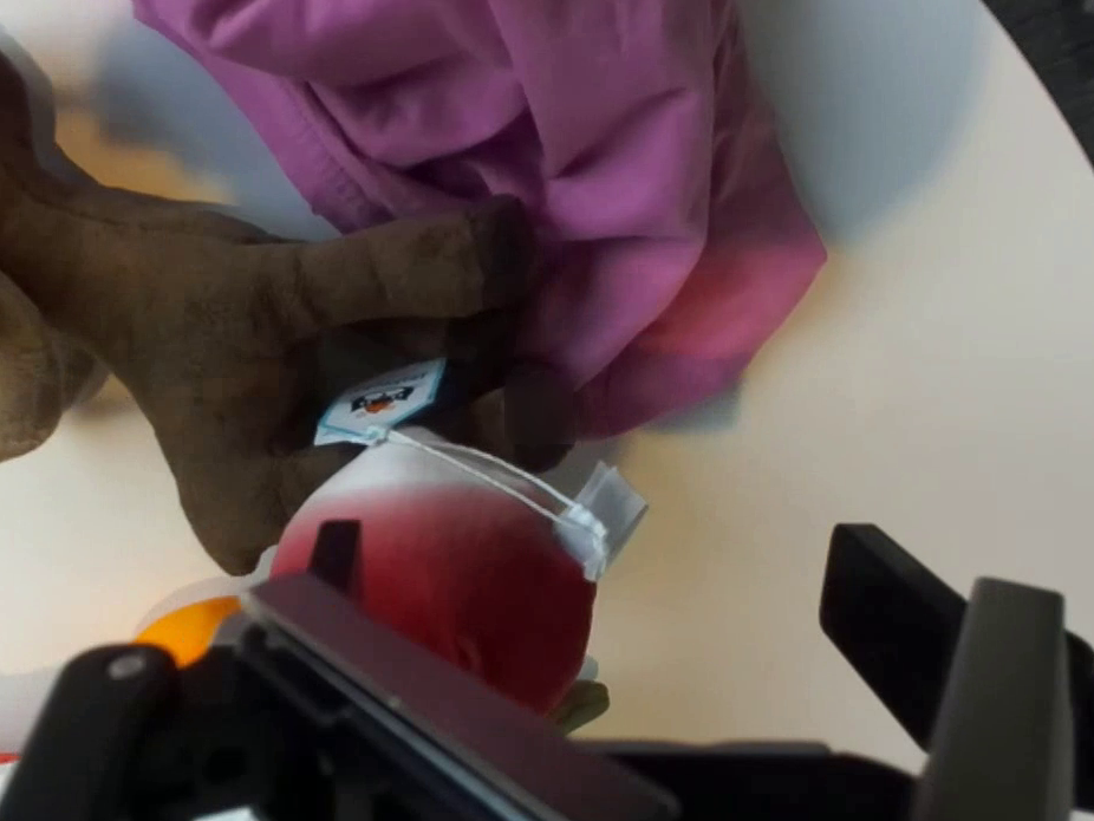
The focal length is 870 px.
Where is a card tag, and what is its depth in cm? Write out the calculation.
Pixel: (385, 399)
Opposite edges: (314, 443), (444, 363)
Size in pixels = √((444 - 314)² + (443 - 363)²) = 153 px
Physical size ≈ 4.6 cm
Depth = focal length · physical size / size in pixels = 870 · 4.6 / 153 = 26.2 cm
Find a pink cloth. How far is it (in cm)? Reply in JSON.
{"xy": [574, 104], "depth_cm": 22.7}
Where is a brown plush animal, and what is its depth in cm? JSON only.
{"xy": [70, 279], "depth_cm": 23.7}
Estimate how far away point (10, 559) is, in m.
0.30
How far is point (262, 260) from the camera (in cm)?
23.6
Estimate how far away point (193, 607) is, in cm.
30.5
